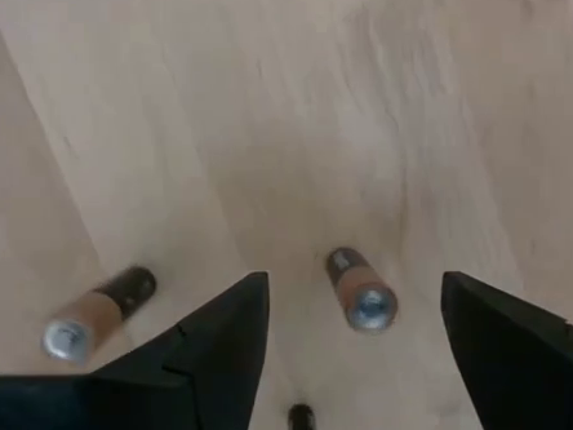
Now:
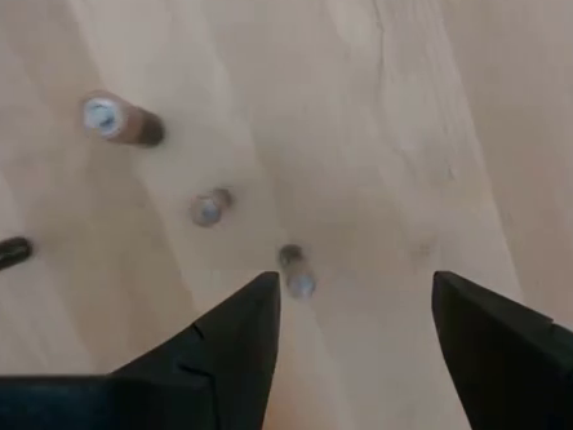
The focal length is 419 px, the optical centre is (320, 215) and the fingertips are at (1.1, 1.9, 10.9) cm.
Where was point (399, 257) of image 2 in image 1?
[428, 419]
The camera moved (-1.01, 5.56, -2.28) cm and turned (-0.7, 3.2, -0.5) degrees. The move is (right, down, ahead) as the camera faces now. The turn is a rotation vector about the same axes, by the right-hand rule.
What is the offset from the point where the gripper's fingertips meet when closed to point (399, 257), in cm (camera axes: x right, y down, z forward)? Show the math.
Same point in image 1: (428, 419)
Lens distortion: small
With the camera's turn undone = (428, 419) rotated by (0.7, -3.2, 0.5) degrees = (401, 411)
Shift in y = 411 − 257 = 154 px
Pixels from centre = 411 − 215 = 196 px
Depth = (focal length × move down − pixels from centre × move ahead) ÷ shift = (419 × 5.56 − 196 × (-2.28)) ÷ 154 = (2329.64 − (-446.88)) ÷ 154 = 2776.52 ÷ 154 = 18.0 cm
Right of the camera = (x − centre x) × depth ÷ focal length = (399 − 320) × 18.0 ÷ 419 = 3.4 cm
Down from the camera = (y − centre y) × depth ÷ focal length = (257 − 215) × 18.0 ÷ 419 = 1.8 cm
From the fingertips = (right, down, depth) − fingertips = (3.4, 1.8, 18.0) − (1.1, 1.9, 10.9) = (2.3, -0.1, 7.1) cm
Is that point where the fingertips would close? no
